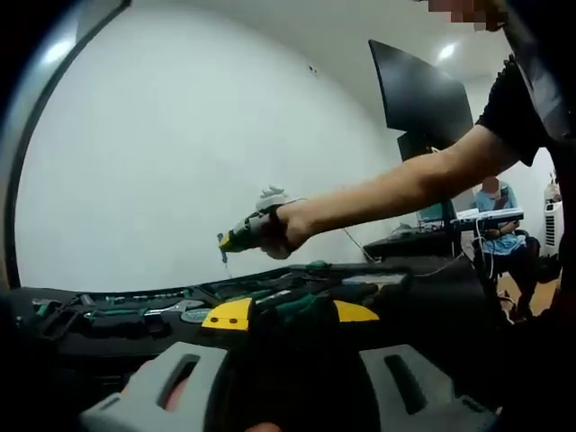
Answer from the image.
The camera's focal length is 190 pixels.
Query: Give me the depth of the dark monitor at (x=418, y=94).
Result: 44.9 centimetres
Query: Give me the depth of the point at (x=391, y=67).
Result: 44.2 centimetres
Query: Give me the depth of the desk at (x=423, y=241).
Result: 98.6 centimetres
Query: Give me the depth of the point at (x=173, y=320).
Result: 17.1 centimetres
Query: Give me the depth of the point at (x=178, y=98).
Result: 55.8 centimetres
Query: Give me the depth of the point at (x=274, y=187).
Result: 41.6 centimetres
